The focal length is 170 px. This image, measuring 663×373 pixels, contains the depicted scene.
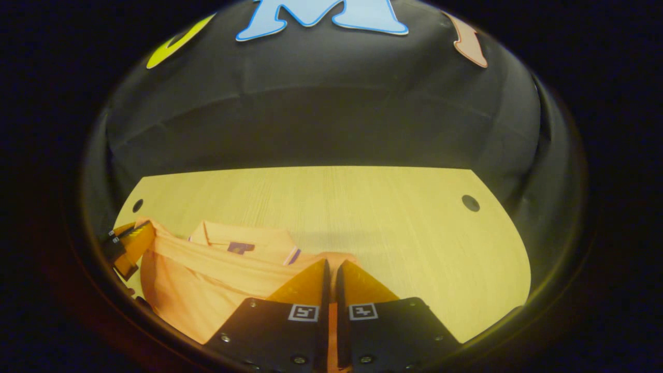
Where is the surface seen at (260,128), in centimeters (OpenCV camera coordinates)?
(-14.3, -14.1, 28.9)

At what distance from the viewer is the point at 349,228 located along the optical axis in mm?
272

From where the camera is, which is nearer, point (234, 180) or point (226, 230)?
point (226, 230)

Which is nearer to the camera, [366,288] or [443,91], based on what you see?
[366,288]

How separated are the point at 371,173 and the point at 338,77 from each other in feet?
0.826

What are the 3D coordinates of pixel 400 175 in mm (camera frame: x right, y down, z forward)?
(169, -42, 385)

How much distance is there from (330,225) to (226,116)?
318 mm

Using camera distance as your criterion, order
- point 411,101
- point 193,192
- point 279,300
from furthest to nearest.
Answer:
1. point 193,192
2. point 411,101
3. point 279,300

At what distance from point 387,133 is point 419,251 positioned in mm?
270

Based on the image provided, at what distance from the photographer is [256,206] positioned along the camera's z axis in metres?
0.291

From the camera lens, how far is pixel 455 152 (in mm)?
363

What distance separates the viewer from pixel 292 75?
0.693 ft

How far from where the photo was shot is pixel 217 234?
0.677 ft

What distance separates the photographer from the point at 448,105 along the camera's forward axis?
0.252m

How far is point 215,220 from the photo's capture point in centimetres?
25.0

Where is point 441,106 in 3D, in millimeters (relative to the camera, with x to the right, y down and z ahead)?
(236, -206, 258)

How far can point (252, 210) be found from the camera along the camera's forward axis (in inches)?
11.18

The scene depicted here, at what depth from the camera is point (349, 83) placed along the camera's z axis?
231 millimetres

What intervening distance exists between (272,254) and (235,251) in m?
0.056

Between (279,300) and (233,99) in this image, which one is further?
(233,99)

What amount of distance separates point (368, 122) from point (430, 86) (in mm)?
167

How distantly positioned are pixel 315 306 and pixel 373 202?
0.273m

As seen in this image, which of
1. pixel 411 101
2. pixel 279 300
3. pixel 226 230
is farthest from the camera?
pixel 411 101
